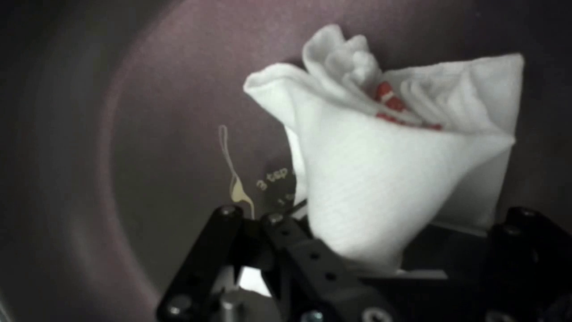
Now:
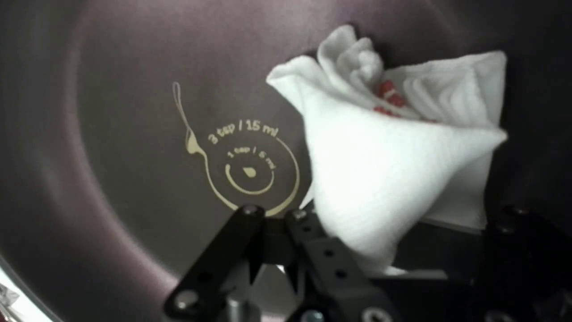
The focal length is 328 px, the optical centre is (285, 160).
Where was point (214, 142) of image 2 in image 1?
[263, 188]
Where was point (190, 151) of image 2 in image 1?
[235, 199]
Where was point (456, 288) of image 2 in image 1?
on the gripper
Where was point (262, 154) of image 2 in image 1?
hidden
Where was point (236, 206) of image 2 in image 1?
hidden
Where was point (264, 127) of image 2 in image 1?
hidden
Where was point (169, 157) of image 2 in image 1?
[211, 206]
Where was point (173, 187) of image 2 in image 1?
hidden
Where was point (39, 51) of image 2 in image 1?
[75, 100]
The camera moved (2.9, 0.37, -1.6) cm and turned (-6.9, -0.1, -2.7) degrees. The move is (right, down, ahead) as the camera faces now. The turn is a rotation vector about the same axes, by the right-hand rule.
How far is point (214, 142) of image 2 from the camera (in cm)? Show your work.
Same point in image 1: (263, 188)
Lens distortion: small
Without the rotation = (263, 188) rotated by (6.9, 0.1, 2.7) degrees = (263, 147)
Parallax in x = 263 - 214 = 49 px
Pixels from centre = 263 - 285 = -22 px
Depth = (focal length * move right - pixels from centre * move ahead) / parallax = (328 * 2.9 - (-22) * (-1.6)) / 49 = (951.2 - 35.2) / 49 = 916 / 49 = 18.7 cm
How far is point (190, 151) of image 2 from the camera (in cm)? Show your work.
Same point in image 1: (235, 199)
Lens distortion: small
Without the rotation = (235, 199) rotated by (6.9, 0.1, 2.7) degrees = (235, 157)
Parallax in x = 235 - 190 = 45 px
Pixels from centre = 235 - 285 = -50 px
Depth = (focal length * move right - pixels from centre * move ahead) / parallax = (328 * 2.9 - (-50) * (-1.6)) / 45 = (951.2 - 80) / 45 = 871.2 / 45 = 19.4 cm
